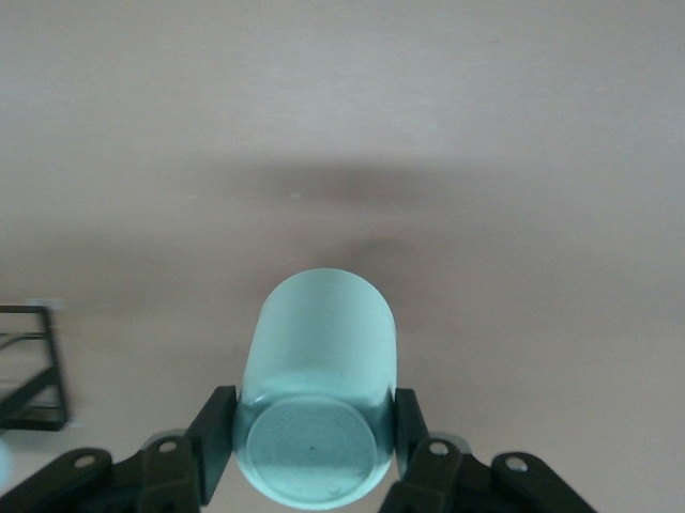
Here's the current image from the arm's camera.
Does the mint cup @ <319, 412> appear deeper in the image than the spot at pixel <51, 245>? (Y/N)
N

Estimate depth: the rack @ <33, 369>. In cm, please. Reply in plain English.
In this image, the depth of the rack @ <33, 369> is roughly 40.1 cm.

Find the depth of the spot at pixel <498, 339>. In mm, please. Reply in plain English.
The spot at pixel <498, 339> has a depth from the camera of 386 mm.

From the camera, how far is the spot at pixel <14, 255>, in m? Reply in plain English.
The camera is separated from the spot at pixel <14, 255> by 0.372 m.

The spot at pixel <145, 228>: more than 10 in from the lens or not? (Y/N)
Y

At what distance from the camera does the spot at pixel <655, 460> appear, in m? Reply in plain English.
Relative to the camera, the spot at pixel <655, 460> sits at a depth of 0.422 m.

